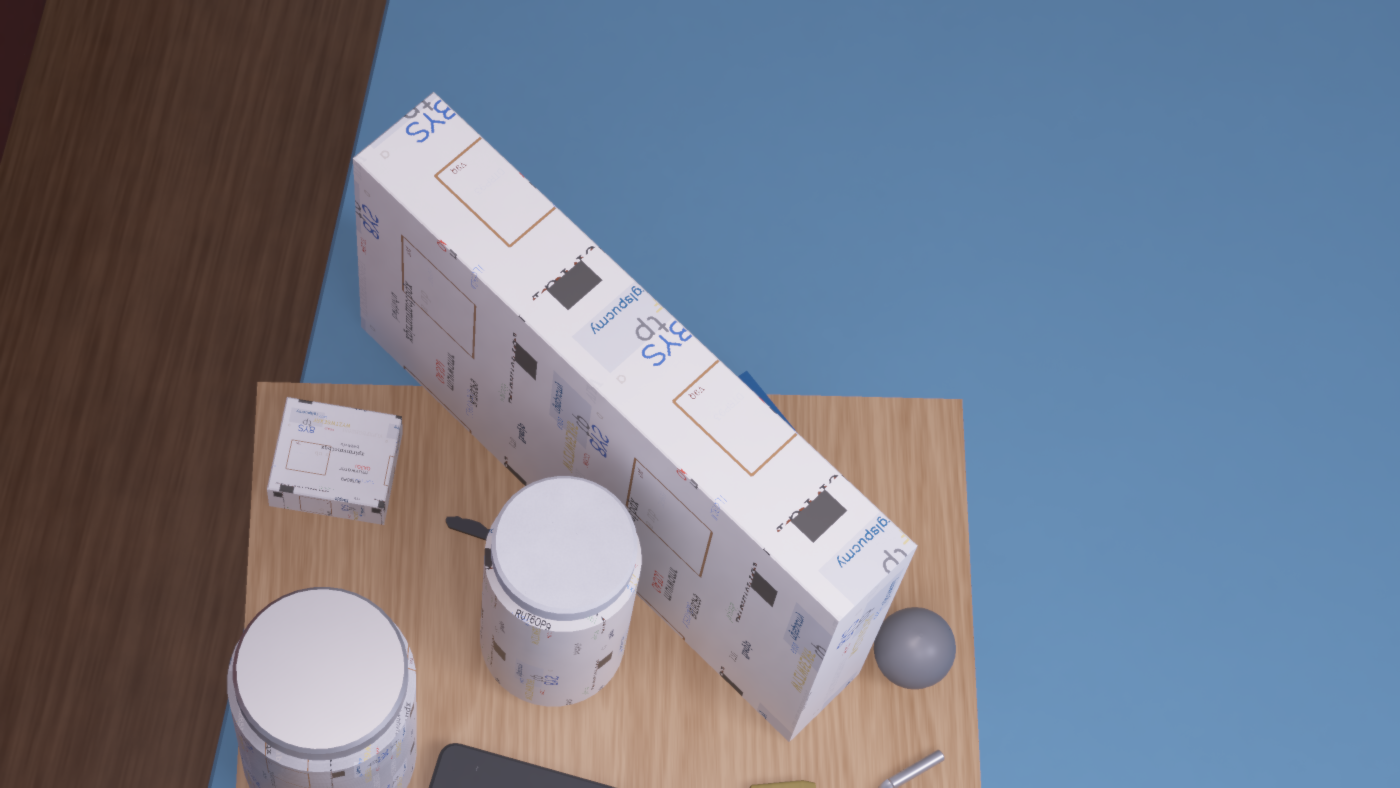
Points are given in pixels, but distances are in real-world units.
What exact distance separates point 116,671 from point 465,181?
906mm

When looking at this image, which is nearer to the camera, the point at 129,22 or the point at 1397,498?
the point at 1397,498

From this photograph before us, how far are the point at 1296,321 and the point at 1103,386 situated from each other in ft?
0.40

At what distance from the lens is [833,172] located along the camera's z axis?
1652mm

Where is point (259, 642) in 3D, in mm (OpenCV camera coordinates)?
(-206, 116, 1366)

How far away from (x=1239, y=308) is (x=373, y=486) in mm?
496

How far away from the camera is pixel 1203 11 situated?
1714mm

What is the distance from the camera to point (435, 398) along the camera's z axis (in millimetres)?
1575

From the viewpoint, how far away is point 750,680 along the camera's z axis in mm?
1496

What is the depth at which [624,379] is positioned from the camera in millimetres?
1372

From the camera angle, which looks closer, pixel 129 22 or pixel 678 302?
pixel 678 302

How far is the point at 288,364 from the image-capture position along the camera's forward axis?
7.547 feet

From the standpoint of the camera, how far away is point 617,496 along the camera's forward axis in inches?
57.27

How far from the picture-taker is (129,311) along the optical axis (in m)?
2.31

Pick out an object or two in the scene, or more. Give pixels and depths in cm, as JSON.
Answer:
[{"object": "ball", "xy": [914, 648], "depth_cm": 150.2}, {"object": "box", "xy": [335, 461], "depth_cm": 153.0}]

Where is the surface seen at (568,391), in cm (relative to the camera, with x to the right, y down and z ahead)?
(-6.3, -0.1, 140.1)

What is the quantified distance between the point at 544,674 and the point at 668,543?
92mm

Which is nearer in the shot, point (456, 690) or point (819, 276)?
point (456, 690)
